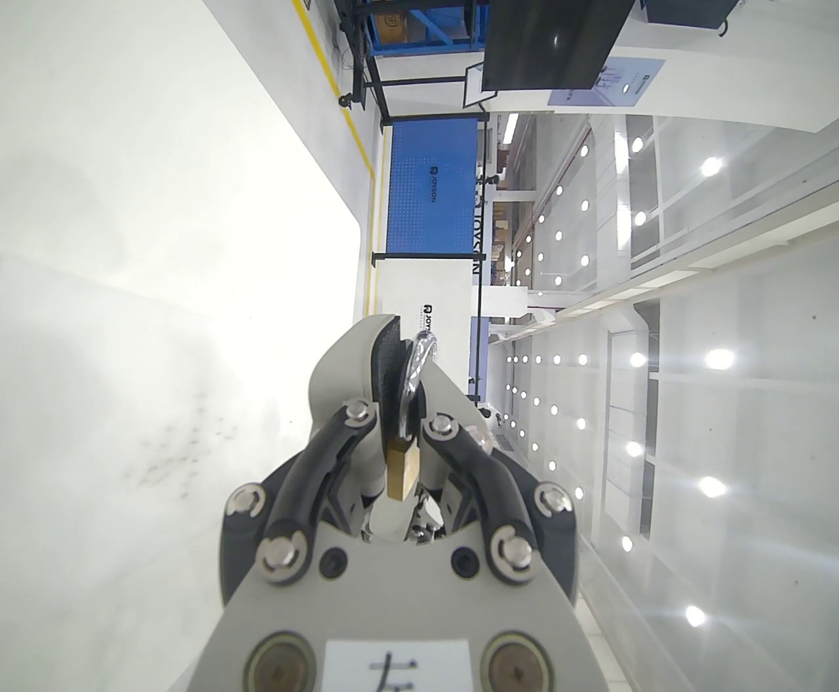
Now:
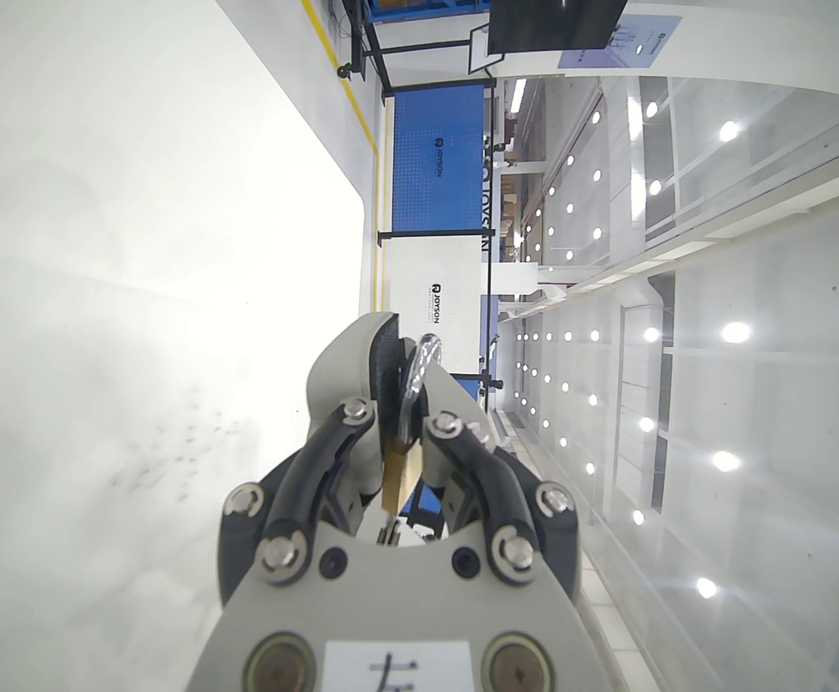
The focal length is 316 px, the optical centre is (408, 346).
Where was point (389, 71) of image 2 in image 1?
[387, 101]
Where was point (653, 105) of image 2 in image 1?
[638, 140]
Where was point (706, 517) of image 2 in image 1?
[693, 543]
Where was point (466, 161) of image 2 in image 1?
[459, 188]
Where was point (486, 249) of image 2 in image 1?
[477, 272]
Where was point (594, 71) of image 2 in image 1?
[582, 109]
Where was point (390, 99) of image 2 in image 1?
[388, 128]
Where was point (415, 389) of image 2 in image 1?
moved
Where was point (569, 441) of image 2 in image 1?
[558, 465]
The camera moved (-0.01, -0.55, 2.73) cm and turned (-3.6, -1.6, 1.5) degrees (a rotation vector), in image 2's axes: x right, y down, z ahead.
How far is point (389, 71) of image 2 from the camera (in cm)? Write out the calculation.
In image 1: (387, 101)
Lens distortion: too large to triangulate
Depth by eye ≈ 281.4 cm
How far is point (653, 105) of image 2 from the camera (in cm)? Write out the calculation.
In image 1: (638, 140)
Lens distortion: too large to triangulate
Depth by eye ≈ 380.0 cm
